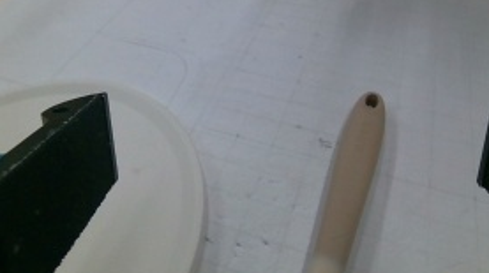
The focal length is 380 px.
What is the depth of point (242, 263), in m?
0.194
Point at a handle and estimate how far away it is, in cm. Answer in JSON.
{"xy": [361, 140], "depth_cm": 22.7}
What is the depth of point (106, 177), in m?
0.086
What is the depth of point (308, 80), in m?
0.285
